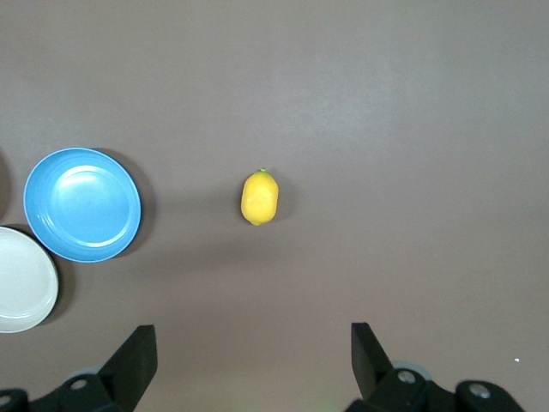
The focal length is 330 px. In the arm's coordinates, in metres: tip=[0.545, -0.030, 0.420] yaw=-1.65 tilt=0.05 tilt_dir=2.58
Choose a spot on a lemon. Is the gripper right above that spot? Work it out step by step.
Lemon: at (258, 197)
Where the gripper would land: (273, 207)
Error right in the picture ≈ -0.021 m
Error up in the picture ≈ 0.017 m
Picture right, in the arm's axes = (cos(yaw), sin(yaw)) = (cos(-1.65), sin(-1.65)) = (-0.079, -0.997)
Picture up, in the arm's axes = (-sin(yaw), cos(yaw)) = (0.997, -0.079)
Move = error right × picture right + error up × picture up = -0.021 × (-0.079, -0.997) + 0.017 × (0.997, -0.079) = (0.019, 0.020) m
New position = tip + move = (0.545, -0.030) + (0.019, 0.020) = (0.564, -0.010) m
Distance to move = √(0.019² + 0.020²) = 0.028 m
Lined up (within 0.02 m)? 0.028 ≥ 0.02, so no
